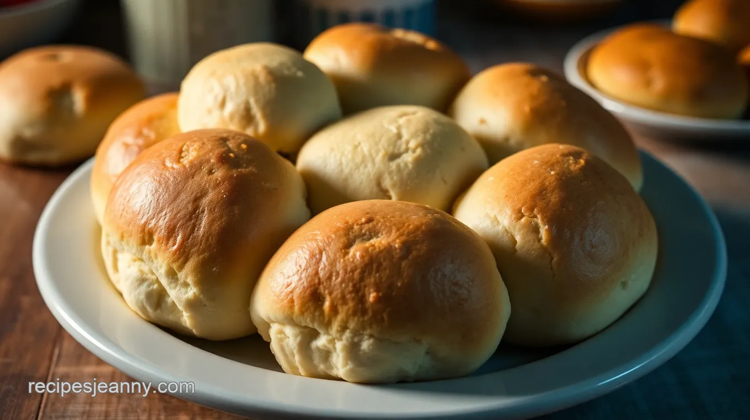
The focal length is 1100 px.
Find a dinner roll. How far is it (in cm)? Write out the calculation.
Location: (381, 297)
Opposite edges: (253, 297), (507, 295)
Size in pixels = sqrt((507 - 253)^2 + (297 - 295)^2) = 254 px
True size: about 8.2 cm
Distance = focal length * true size / size in pixels = 1100 * 8.2 / 254 = 35.5 cm
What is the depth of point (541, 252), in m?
0.377
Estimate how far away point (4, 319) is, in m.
0.454
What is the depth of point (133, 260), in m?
0.393
